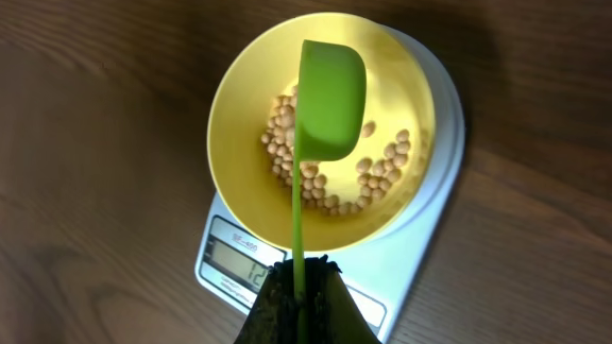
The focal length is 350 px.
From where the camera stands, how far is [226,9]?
301 mm

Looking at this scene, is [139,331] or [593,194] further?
[139,331]

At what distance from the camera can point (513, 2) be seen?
0.215 m

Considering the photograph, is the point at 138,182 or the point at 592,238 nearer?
the point at 592,238

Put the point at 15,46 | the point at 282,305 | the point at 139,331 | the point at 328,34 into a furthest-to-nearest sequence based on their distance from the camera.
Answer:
1. the point at 15,46
2. the point at 139,331
3. the point at 328,34
4. the point at 282,305

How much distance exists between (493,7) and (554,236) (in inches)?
5.60

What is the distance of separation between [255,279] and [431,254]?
0.124 meters

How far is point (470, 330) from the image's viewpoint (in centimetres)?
21.0

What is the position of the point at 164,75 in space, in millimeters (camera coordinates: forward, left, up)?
(325, 137, 93)

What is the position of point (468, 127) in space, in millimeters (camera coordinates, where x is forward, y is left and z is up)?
(219, -101, 28)

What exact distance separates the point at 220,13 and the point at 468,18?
202 mm

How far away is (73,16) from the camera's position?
1.278 feet

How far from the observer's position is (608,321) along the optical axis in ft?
0.612

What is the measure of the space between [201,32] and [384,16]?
0.165m

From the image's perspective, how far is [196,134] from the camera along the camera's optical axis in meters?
0.304

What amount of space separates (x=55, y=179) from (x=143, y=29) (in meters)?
0.201

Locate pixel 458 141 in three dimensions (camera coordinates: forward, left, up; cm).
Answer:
(19.9, -8.7, 1.7)

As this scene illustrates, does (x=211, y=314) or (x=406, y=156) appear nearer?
(x=406, y=156)

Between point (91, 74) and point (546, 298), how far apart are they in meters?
0.447

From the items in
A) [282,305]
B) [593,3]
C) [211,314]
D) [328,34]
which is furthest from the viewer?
[211,314]

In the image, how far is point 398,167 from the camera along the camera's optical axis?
192 mm

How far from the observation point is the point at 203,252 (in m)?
0.270

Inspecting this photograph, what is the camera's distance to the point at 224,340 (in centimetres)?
27.7
